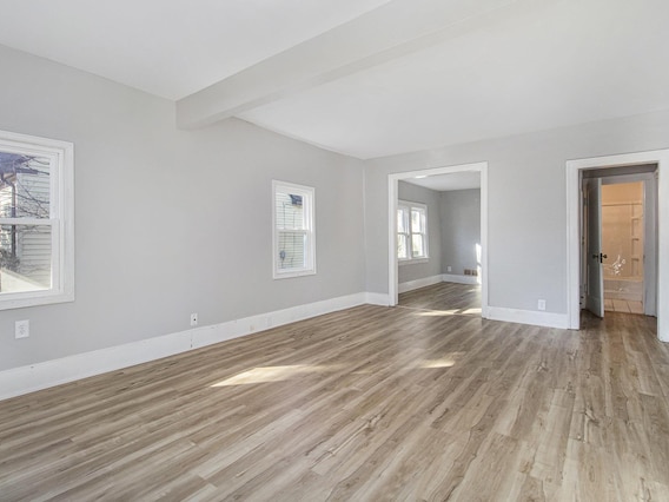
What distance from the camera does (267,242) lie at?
15.6 feet

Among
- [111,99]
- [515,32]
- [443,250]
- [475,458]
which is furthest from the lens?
[443,250]

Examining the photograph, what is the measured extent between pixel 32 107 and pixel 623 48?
4726mm

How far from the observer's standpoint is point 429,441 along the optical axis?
2105 mm

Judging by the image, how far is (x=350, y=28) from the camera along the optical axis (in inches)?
95.4

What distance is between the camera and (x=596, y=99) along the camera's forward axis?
376 cm

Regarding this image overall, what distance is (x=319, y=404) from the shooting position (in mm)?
2585

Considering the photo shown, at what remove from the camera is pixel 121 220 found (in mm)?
3331

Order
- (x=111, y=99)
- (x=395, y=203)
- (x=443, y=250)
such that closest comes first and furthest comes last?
(x=111, y=99), (x=395, y=203), (x=443, y=250)

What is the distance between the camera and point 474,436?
2153 millimetres

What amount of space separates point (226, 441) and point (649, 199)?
21.6ft

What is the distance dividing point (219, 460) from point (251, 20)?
2.78 meters

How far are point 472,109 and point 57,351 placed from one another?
474 centimetres

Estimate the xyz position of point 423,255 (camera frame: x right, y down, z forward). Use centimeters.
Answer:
(229, 11, 906)

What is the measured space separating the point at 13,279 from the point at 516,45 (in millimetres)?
4329

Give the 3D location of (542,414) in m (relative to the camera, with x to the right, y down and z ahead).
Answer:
(1.43, 1.12, 2.43)

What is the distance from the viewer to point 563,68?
3.06 metres

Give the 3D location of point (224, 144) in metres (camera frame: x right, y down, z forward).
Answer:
(-1.33, -1.29, 4.23)

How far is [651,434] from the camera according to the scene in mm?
2166

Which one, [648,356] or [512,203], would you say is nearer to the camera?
[648,356]

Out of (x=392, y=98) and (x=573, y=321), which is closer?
(x=392, y=98)

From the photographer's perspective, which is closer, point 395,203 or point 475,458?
point 475,458

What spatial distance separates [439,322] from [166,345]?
3.61 m
